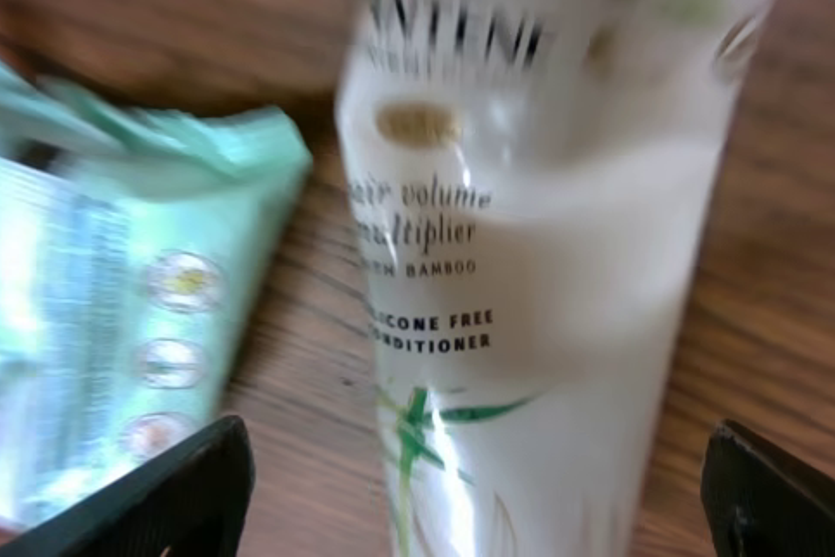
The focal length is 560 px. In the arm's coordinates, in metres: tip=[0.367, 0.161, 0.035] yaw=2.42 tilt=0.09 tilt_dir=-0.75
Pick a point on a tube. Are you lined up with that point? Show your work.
Tube: at (514, 282)
Spot straight below the gripper: (484, 363)
Error right in the picture: about 0.005 m
Error up in the picture: about 0.018 m
Picture right, in the arm's axes = (cos(yaw), sin(yaw)) = (cos(2.42), sin(2.42)) = (-0.751, 0.661)
Picture up, in the arm's axes = (-sin(yaw), cos(yaw)) = (-0.661, -0.751)
Move = error right * picture right + error up * picture up = 0.005 * (-0.751, 0.661) + 0.018 * (-0.661, -0.751) = (-0.016, -0.010) m
Goal = tip + move = (0.367, 0.161) + (-0.016, -0.010) = (0.351, 0.151) m
Length of the move = sqrt((-0.016)^2 + (-0.010)^2) = 0.019 m
Lined up (within 0.02 m)? 0.019 < 0.02, so yes
